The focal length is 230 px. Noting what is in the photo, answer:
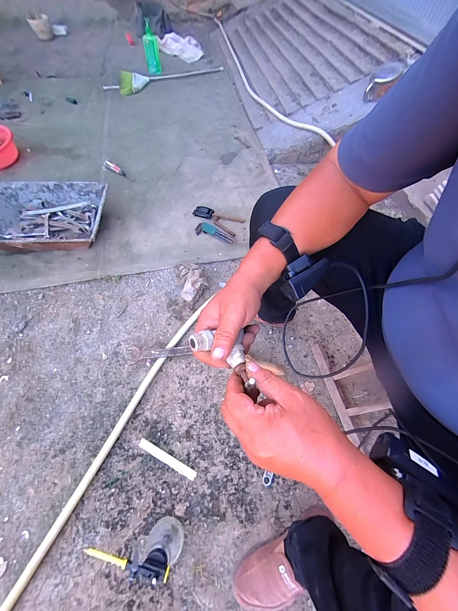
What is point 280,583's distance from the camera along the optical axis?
47.9 cm

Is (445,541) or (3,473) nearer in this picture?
(445,541)

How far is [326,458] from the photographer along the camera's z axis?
0.198 meters

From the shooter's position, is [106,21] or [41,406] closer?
[41,406]

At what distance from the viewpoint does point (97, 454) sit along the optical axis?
59.3 cm

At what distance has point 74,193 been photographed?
876mm

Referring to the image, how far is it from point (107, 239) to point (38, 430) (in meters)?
0.657

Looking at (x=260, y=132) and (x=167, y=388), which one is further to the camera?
(x=260, y=132)

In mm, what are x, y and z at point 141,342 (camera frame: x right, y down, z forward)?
(-287, 121, 738)

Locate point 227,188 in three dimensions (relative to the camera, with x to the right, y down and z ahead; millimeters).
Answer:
(-10, -549, 1064)

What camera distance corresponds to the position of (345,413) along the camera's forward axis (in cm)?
66.0

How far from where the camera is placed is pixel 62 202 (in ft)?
2.927

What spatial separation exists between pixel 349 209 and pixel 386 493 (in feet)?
1.018

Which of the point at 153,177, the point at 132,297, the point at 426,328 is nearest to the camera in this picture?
the point at 426,328

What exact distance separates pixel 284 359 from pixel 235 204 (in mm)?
705

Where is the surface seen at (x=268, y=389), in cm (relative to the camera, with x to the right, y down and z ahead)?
(4.1, 8.8, 23.8)

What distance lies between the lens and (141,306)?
0.794 metres

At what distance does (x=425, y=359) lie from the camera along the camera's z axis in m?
0.253

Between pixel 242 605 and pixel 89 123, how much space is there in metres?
1.862

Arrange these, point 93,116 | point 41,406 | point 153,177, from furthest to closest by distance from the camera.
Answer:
point 93,116
point 153,177
point 41,406

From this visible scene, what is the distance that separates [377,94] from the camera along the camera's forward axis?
1130 millimetres

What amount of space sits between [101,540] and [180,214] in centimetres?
103.1

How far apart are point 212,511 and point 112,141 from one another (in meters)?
1.544
